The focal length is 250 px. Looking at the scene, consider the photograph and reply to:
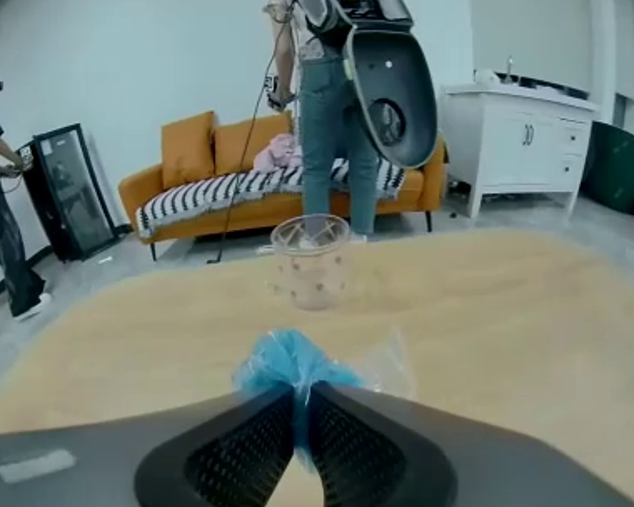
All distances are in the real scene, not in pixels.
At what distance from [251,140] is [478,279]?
148.1 centimetres

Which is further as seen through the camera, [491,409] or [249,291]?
[249,291]

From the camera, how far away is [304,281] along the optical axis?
276mm

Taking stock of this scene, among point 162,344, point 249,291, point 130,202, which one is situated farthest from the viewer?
point 130,202

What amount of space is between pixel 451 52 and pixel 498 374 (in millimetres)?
2003

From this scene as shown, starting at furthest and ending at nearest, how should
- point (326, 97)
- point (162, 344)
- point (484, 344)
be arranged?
point (326, 97) → point (162, 344) → point (484, 344)

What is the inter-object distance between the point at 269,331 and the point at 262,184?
101.6 centimetres

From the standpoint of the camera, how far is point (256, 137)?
1.449 metres

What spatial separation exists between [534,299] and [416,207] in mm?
1032

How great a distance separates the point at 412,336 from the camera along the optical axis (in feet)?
0.816

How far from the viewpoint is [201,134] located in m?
1.439

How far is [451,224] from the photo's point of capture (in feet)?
4.647

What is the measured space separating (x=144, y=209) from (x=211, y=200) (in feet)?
1.401

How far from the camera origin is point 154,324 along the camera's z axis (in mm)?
297

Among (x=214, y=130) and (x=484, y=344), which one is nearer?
(x=484, y=344)

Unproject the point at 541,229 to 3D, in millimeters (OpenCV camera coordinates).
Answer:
(1367, -158, 1257)

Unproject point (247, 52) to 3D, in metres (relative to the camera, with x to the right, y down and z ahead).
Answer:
(-0.431, -1.291, 1.347)

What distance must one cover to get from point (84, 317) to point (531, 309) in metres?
0.645

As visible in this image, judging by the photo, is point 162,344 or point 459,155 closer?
point 162,344

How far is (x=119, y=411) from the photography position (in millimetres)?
188

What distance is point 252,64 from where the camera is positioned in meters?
1.387

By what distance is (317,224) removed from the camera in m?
0.318

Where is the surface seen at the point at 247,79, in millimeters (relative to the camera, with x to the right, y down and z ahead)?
(-440, -1137, 1431)
